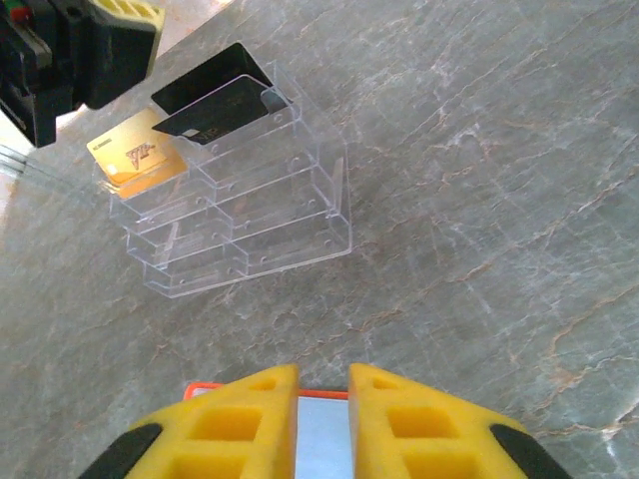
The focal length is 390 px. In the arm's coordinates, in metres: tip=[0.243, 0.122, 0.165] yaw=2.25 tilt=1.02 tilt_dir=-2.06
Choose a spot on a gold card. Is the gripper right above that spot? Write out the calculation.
Gold card: pixel (136, 157)
Going straight down, the gripper lands at: (476, 404)
Error right in the image ≈ -0.220 m
Error up in the image ≈ 0.191 m
Image right, in the arm's axes = (cos(yaw), sin(yaw)) = (cos(2.25), sin(2.25)) = (-0.628, 0.778)
Image up, in the arm's axes = (-sin(yaw), cos(yaw)) = (-0.778, -0.628)
Move = error right × image right + error up × image up = -0.220 × (-0.628, 0.778) + 0.191 × (-0.778, -0.628) = (-0.010, -0.291) m
New position = tip + move = (0.243, 0.122) + (-0.010, -0.291) = (0.233, -0.169) m
Distance to move = √((-0.010)² + (-0.291)²) = 0.291 m
Lined up (within 0.02 m)? 0.291 ≥ 0.02, so no
